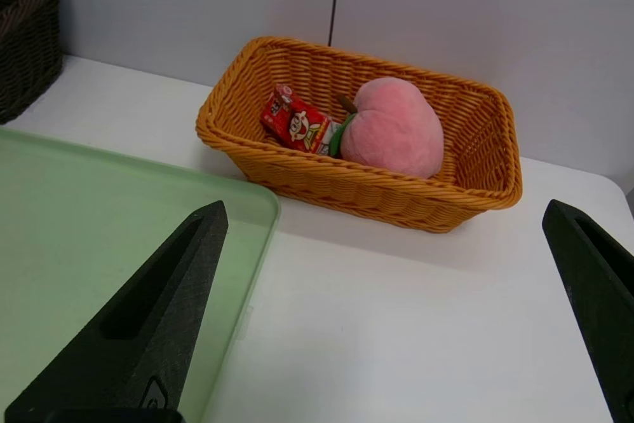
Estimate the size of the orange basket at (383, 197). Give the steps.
Actual size ~ 29.2 cm
Opposite edges: (206, 99), (521, 173)
Size in the image = sqrt((521 - 206)**2 + (173 - 99)**2) = 324 px
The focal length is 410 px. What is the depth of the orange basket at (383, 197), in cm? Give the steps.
Distance from the camera = focal length * actual size / size in the image = 410 * 29.2 / 324 = 37.0 cm
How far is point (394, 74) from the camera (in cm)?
46.4
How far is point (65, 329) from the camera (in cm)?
31.0
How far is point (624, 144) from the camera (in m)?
0.504
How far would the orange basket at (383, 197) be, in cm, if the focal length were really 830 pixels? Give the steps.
Distance from the camera = focal length * actual size / size in the image = 830 * 29.2 / 324 = 74.8 cm
